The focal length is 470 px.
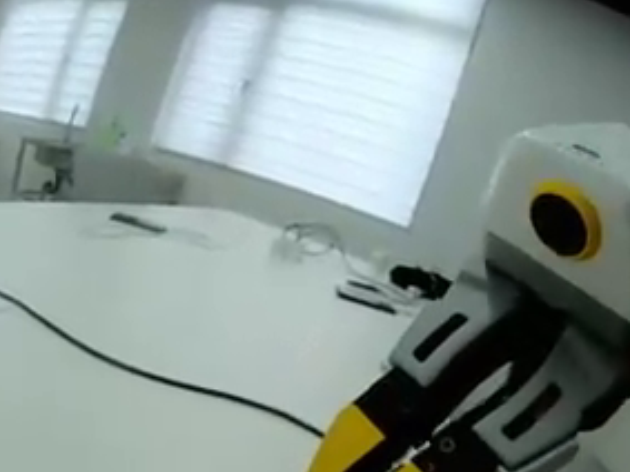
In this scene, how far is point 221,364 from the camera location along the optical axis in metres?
0.598

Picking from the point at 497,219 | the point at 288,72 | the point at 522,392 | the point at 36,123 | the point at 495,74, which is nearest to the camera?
the point at 522,392

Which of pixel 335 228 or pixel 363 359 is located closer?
pixel 363 359

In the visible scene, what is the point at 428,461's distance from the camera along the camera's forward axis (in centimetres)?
14.1

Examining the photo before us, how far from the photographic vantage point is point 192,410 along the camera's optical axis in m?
0.457

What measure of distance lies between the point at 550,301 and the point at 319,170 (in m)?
2.539

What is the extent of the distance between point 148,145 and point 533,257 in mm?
3190

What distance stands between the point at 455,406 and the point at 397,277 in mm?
1570

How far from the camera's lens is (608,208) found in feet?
0.404

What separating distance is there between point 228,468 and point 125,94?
3273 mm

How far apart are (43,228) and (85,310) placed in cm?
49.0

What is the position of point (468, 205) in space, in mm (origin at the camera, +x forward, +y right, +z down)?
(2357, 789, -177)

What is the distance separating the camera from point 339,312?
1.060 m

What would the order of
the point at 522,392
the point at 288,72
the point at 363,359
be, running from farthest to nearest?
1. the point at 288,72
2. the point at 363,359
3. the point at 522,392

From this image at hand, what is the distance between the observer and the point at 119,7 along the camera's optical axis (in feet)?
10.409

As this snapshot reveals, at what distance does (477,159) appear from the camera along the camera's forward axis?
7.681 feet

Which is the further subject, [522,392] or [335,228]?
[335,228]

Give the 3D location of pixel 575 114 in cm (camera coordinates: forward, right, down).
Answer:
(215.1, 133.6, -70.2)

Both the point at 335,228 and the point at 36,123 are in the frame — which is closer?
the point at 335,228

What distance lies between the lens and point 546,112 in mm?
2207

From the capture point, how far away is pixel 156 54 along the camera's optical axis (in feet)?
9.961

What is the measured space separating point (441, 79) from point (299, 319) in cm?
199.4

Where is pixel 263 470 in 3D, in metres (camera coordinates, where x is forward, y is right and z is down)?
(0.393, -0.048, 0.215)
